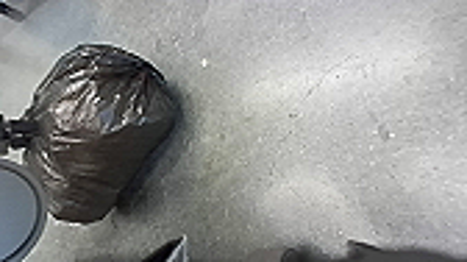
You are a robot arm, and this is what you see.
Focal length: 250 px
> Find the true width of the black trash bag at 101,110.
22.6 centimeters.
